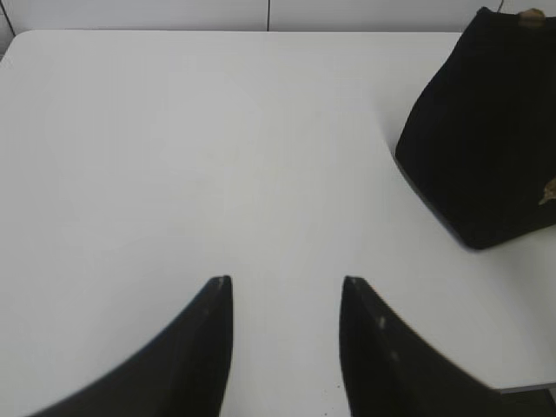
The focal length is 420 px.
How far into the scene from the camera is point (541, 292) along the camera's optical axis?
1.166 ft

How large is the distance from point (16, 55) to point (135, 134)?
0.217m

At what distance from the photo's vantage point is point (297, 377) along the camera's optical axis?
293 mm

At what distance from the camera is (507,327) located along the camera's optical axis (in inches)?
13.02

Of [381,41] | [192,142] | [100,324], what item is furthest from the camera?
[381,41]

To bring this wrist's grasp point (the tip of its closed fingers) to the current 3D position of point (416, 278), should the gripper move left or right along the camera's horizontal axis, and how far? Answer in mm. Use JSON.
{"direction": "right", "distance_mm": 110}

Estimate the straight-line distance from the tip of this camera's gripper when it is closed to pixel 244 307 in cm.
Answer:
21.2

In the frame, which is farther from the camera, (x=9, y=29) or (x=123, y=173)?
(x=9, y=29)

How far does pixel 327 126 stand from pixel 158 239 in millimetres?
228

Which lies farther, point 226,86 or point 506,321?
point 226,86

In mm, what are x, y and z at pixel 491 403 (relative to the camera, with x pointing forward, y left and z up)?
(64, -31, -31)

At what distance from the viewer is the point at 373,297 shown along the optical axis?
104 millimetres

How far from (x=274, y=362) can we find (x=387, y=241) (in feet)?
0.486

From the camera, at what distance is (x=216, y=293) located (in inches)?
4.13

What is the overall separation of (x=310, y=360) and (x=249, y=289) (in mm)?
70

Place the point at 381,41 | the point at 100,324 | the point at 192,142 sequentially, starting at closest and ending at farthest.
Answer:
the point at 100,324 → the point at 192,142 → the point at 381,41

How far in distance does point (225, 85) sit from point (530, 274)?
375mm

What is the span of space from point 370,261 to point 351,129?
6.98 inches

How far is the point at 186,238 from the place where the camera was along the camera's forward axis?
1.184 ft

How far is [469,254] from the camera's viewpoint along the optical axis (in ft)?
1.231

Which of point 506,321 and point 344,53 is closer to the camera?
point 506,321

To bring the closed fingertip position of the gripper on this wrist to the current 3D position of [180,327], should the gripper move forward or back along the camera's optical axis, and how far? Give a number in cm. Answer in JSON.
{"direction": "back", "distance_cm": 3.1}

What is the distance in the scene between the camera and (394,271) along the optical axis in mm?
357

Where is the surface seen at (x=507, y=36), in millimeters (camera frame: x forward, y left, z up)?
(310, -164, 116)

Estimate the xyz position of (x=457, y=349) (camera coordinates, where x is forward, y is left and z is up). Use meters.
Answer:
(0.315, -0.129, -0.112)

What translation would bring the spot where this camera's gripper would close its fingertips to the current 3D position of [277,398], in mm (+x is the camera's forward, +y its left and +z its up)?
(162, 4, -100)

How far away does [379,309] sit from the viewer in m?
0.097
